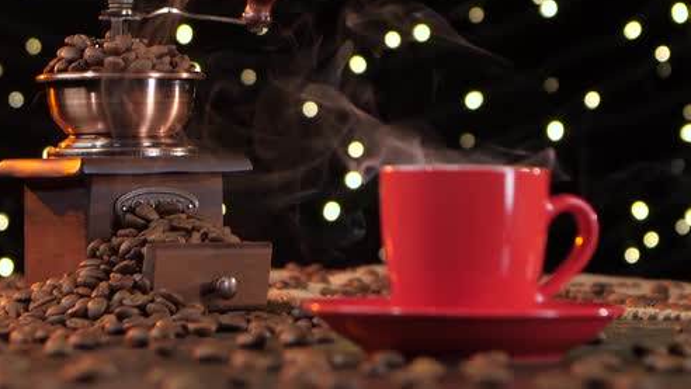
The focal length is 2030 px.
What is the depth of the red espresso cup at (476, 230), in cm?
85.7
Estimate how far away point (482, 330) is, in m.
0.841
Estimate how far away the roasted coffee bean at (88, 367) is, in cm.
82.3
